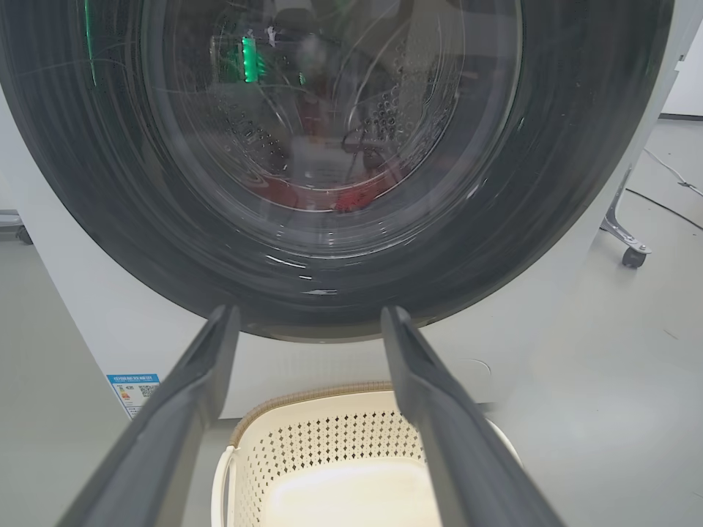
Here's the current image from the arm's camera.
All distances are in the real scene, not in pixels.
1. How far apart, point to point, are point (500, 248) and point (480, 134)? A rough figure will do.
0.11 m
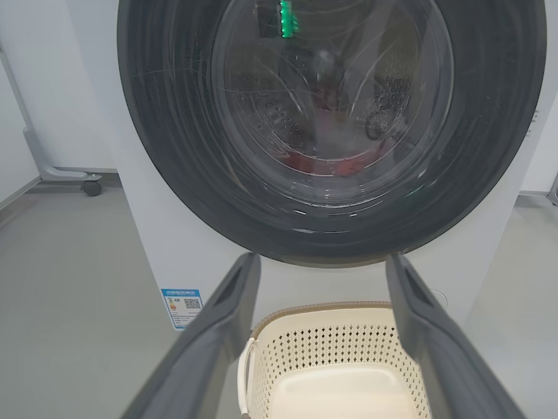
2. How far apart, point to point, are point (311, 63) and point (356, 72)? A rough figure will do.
0.06 m
